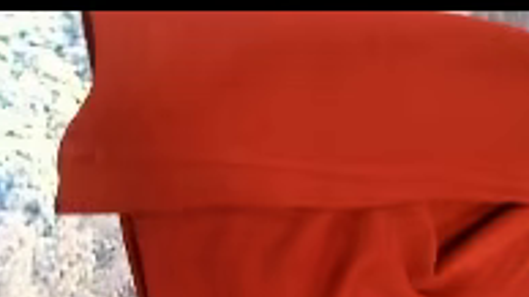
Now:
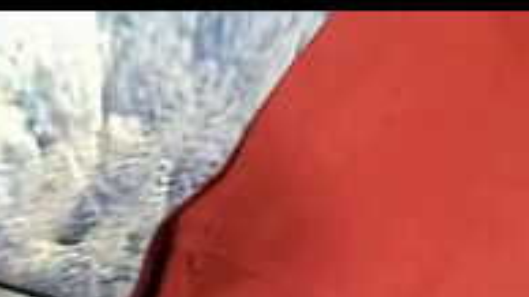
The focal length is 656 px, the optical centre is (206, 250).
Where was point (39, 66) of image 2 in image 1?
out of view
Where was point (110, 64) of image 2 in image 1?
out of view
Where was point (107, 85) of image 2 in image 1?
out of view
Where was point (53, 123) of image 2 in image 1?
out of view
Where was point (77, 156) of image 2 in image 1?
out of view
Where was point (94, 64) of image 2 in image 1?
out of view
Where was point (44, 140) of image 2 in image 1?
out of view
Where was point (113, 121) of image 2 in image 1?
out of view
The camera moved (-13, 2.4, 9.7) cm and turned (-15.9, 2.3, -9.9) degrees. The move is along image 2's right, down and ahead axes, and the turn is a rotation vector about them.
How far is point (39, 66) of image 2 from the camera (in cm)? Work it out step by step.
In image 1: out of view, so can't triangulate
Depth ≈ 15.2 cm
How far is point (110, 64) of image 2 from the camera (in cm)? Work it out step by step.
In image 1: out of view, so can't triangulate
Depth ≈ 16.0 cm
